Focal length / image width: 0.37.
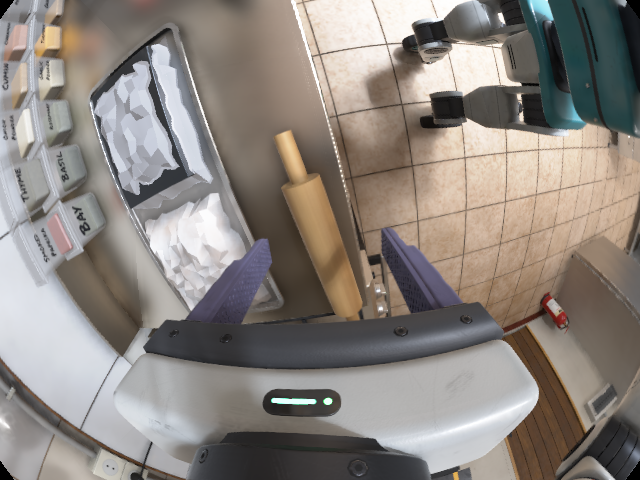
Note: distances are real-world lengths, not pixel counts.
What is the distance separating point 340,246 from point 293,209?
7.7 centimetres

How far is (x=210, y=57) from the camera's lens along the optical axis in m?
0.210

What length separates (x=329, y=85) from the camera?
94.7cm

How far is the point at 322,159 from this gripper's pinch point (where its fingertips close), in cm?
12.7

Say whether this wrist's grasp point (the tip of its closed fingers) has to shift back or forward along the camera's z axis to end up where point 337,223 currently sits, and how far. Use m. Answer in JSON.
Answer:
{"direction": "forward", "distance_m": 0.113}

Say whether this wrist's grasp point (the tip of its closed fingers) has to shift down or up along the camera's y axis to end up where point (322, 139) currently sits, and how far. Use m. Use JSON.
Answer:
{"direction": "up", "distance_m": 0.128}

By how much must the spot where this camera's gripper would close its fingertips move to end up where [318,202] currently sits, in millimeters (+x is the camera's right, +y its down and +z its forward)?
(-6, -48, 53)

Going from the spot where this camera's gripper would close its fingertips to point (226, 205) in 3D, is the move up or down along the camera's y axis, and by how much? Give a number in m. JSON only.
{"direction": "up", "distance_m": 0.053}

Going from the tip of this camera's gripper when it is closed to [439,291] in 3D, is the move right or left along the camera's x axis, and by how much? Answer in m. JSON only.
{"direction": "right", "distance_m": 0.053}

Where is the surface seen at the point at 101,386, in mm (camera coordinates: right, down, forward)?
(-526, 352, 304)

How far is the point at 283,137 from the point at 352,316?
28.0 cm

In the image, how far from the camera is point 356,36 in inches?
32.02

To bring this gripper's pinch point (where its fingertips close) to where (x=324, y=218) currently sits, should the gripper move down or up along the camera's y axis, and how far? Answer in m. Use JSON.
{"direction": "up", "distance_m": 0.030}

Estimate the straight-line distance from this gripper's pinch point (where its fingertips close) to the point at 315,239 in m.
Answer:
0.072

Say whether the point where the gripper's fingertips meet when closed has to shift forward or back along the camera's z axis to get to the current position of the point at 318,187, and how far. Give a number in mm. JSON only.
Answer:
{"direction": "forward", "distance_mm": 50}

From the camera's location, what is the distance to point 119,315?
42.1 cm

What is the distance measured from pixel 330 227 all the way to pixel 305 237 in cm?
3.3

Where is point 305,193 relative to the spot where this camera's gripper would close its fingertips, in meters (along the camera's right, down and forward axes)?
(-0.020, -0.056, 0.044)

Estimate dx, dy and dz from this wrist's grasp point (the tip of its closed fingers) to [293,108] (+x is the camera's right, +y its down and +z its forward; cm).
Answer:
(-3.6, -16.3, 4.1)

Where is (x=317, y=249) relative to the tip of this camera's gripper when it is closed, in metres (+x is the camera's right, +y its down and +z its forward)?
(-0.008, 0.006, 0.078)
